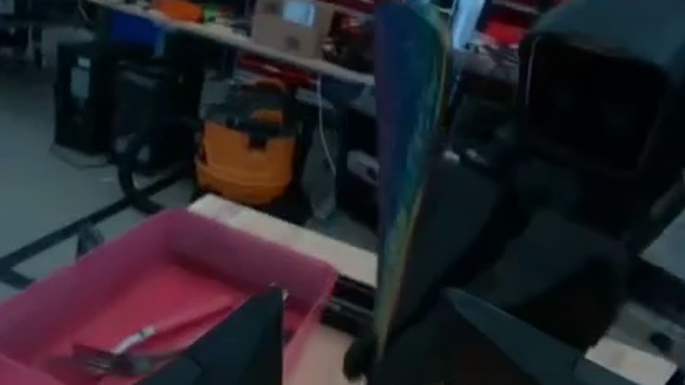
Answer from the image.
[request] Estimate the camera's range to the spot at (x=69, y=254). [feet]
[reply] ~6.3 feet
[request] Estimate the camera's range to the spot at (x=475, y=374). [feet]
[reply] ~0.3 feet
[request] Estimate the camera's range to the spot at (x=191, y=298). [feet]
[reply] ~1.7 feet
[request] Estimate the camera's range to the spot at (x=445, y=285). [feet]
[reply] ~0.6 feet
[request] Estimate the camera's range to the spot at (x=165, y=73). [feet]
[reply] ~8.6 feet
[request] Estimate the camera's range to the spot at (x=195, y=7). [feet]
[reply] ~9.3 feet
